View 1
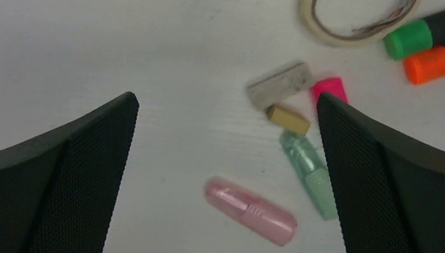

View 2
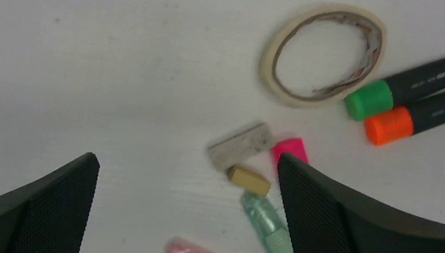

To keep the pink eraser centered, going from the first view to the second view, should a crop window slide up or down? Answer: Down
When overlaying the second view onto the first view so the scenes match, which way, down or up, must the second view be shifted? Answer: Up
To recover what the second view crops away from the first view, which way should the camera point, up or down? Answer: Down
